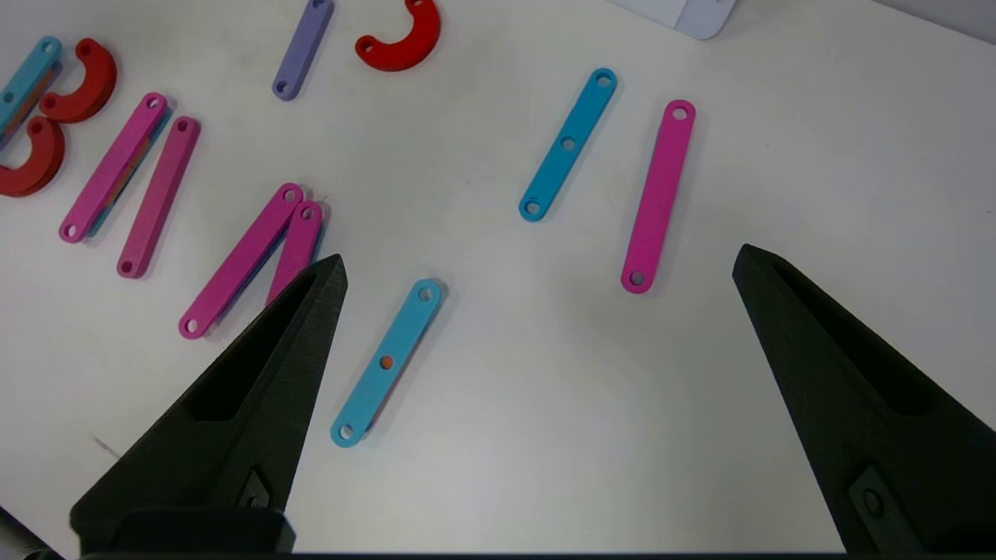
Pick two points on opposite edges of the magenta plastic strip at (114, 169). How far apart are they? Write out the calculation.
Physical size: about 13.1 cm
Endpoints: (68, 242), (162, 95)
Size in the image = sqrt((162 - 68)^2 + (242 - 95)^2) = 174 px
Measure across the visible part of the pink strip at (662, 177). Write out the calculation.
Physical size: about 13.3 cm
Endpoints: (634, 292), (682, 100)
Size in the image = sqrt((682 - 634)^2 + (292 - 100)^2) = 198 px
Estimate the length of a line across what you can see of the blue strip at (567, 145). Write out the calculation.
Physical size: about 12.0 cm
Endpoints: (526, 219), (610, 70)
Size in the image = sqrt((610 - 526)^2 + (219 - 70)^2) = 171 px
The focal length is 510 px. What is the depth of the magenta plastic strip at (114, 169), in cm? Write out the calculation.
Depth = focal length * physical size / size in the image = 510 * 13.1 / 174 = 38.4 cm
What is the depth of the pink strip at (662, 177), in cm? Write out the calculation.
Depth = focal length * physical size / size in the image = 510 * 13.3 / 198 = 34.3 cm
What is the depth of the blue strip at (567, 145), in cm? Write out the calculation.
Depth = focal length * physical size / size in the image = 510 * 12.0 / 171 = 35.8 cm
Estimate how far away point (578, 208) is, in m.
0.340
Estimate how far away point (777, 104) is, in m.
0.336
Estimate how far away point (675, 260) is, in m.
0.327
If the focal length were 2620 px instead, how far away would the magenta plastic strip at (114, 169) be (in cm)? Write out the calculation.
Depth = focal length * physical size / size in the image = 2620 * 13.1 / 174 = 197.3 cm
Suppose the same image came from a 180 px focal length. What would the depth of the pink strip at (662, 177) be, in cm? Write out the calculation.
Depth = focal length * physical size / size in the image = 180 * 13.3 / 198 = 12.1 cm
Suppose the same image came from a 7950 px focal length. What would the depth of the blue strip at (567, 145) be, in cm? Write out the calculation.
Depth = focal length * physical size / size in the image = 7950 * 12.0 / 171 = 557.9 cm
